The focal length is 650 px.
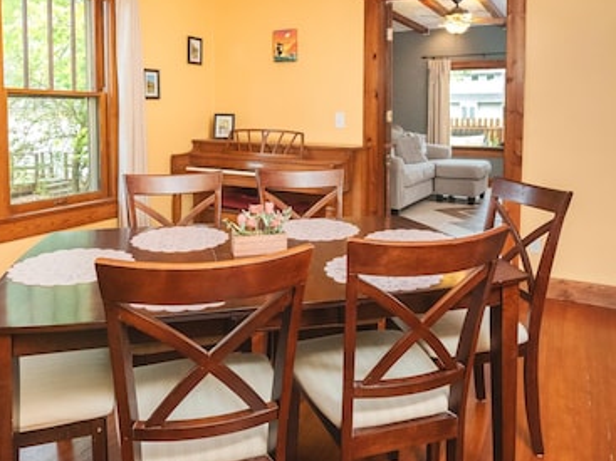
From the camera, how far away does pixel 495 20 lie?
28.7ft

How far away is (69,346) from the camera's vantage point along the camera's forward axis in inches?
57.5

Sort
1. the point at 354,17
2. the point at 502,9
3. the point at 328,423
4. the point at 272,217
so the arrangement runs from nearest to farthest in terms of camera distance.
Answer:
the point at 328,423 → the point at 272,217 → the point at 354,17 → the point at 502,9

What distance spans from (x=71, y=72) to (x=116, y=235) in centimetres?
220

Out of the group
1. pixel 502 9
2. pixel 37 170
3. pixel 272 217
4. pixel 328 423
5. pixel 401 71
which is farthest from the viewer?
pixel 401 71

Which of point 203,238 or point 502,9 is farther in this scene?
point 502,9

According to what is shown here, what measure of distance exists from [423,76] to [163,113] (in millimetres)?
6559

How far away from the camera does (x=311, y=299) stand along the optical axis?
1629mm

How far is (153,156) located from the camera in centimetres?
475

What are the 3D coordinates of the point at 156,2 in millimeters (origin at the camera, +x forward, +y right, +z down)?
(4646, -1085, -1636)

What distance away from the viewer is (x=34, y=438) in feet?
5.06

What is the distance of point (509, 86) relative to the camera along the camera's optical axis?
4.20m

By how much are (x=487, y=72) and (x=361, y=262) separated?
31.7 ft

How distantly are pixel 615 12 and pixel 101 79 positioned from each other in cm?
324

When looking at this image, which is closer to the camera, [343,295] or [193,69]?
[343,295]

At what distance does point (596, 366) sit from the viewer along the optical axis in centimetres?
308

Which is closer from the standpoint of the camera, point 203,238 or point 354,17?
point 203,238

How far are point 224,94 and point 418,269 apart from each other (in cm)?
419

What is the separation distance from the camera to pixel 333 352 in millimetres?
1878

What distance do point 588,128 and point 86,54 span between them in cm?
324

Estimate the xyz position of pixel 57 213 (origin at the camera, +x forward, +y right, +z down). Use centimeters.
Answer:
(400, -156, -10)

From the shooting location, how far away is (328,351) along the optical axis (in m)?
1.89

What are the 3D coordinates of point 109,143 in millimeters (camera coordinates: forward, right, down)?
(4375, -1345, -591)
